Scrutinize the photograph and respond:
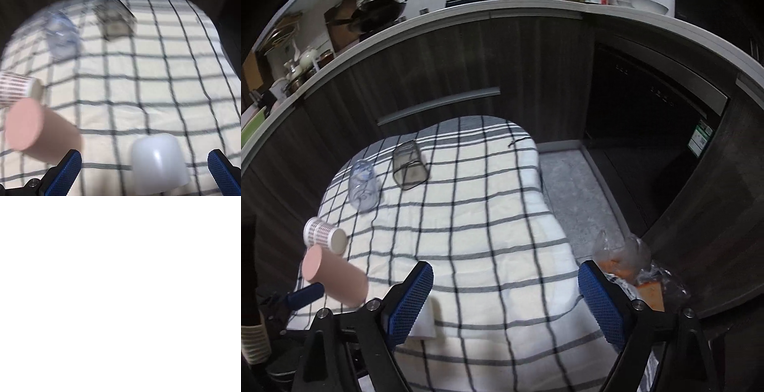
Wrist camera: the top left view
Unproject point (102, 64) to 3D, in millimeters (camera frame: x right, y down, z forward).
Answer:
(-35, -62, 281)

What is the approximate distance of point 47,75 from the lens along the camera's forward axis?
0.934 feet

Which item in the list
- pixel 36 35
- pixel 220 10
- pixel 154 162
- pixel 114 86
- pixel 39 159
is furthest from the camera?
pixel 220 10

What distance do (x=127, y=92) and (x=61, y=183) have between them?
0.193m

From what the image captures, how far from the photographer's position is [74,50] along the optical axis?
0.284 metres

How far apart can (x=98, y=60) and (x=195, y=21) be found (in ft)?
0.854

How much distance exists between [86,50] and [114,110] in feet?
0.482

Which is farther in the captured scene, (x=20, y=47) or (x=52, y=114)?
(x=20, y=47)

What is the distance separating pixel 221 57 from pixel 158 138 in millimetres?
230

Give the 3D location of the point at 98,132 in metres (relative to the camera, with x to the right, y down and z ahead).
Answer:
(-0.034, 0.052, 0.227)

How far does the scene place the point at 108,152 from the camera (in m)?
0.213

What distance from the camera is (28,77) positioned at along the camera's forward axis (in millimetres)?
234

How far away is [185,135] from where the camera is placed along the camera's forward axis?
213 mm

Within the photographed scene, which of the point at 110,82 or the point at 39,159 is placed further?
the point at 110,82

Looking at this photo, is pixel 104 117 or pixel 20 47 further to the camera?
pixel 20 47

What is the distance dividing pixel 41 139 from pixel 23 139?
0.020 m

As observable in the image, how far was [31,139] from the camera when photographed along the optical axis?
124 mm

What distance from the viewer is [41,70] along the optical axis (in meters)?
0.292

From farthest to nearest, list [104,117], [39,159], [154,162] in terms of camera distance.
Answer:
[104,117] → [154,162] → [39,159]

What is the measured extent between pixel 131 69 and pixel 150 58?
4.4 centimetres

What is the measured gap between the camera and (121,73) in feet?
0.884

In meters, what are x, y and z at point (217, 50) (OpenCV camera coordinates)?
(0.211, -0.112, 0.279)

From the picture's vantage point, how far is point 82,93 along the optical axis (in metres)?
0.259
